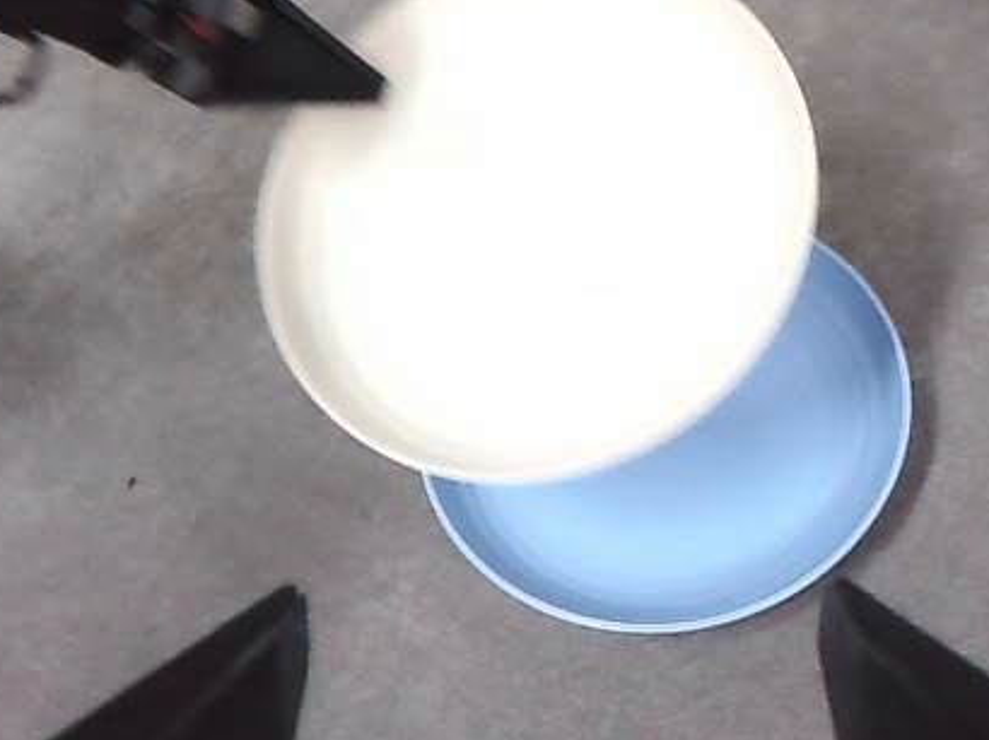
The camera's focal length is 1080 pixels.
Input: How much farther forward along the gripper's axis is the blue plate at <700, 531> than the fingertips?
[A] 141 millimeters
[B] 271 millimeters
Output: [B]
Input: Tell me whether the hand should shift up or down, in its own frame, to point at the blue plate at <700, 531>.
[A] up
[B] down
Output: [B]
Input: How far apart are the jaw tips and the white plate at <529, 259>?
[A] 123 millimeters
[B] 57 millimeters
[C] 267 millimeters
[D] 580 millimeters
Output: [C]
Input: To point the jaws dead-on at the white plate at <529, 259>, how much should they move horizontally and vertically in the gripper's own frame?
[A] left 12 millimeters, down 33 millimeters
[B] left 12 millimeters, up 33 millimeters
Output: [A]
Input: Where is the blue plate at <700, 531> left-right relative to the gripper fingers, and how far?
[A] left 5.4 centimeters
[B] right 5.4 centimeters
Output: [B]
